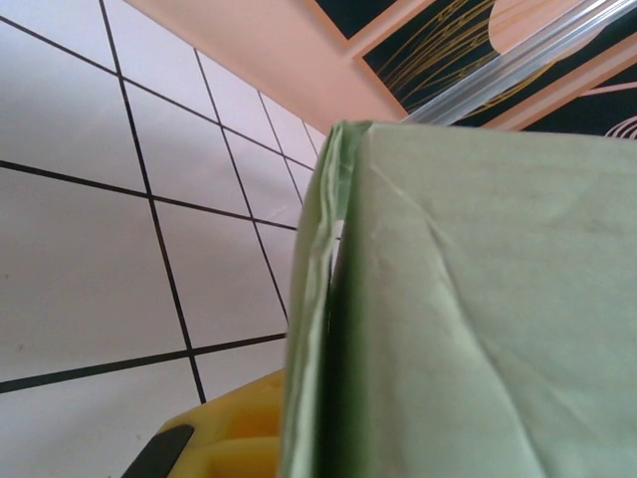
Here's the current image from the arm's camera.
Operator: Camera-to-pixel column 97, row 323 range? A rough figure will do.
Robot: Approximately 18cm.
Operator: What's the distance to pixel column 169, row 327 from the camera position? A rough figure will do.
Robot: It's 21cm away.
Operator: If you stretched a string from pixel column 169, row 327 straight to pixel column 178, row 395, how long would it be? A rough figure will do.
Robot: 4cm
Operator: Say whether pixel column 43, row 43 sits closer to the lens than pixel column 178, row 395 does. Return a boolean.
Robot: False
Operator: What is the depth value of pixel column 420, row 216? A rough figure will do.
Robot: That's 8cm.
